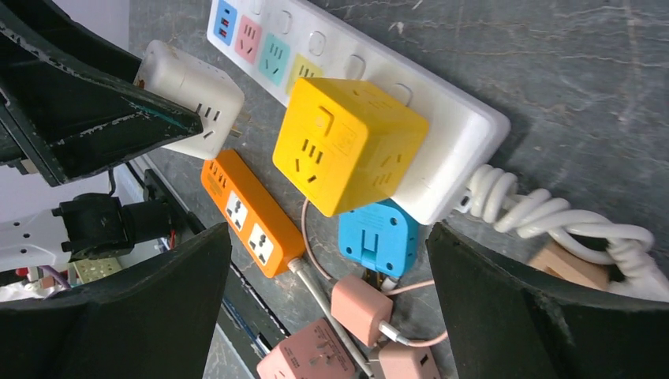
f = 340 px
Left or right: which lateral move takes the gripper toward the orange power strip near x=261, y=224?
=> left
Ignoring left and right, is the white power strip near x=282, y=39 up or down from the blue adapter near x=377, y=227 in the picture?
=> up
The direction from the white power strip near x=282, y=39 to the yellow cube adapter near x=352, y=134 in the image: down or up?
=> down
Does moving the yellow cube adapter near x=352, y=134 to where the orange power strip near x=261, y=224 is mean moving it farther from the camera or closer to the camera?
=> farther
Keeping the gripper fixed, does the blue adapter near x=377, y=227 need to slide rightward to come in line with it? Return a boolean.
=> False
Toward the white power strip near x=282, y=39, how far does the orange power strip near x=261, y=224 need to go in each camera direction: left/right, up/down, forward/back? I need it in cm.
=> 2.9 to the right; 15.7 up; 6.1 back
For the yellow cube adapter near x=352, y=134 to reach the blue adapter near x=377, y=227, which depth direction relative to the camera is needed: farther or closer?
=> farther
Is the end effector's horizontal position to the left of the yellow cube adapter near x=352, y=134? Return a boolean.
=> True
